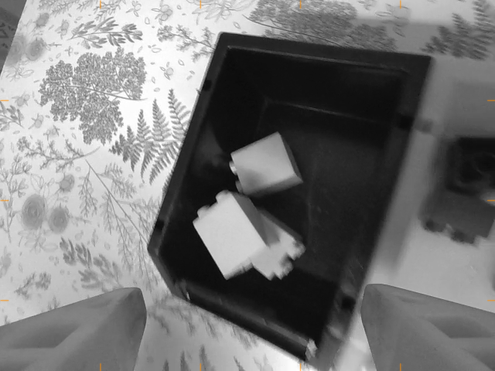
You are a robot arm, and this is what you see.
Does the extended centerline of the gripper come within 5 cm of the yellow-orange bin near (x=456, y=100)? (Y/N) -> N
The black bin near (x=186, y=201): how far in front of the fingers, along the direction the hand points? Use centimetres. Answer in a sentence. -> It's 9.8 cm.
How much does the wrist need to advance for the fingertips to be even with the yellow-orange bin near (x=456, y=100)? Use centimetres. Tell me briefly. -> Roughly 8.4 cm ahead of the tips.
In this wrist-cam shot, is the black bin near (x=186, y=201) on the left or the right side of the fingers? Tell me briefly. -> Hmm, left.
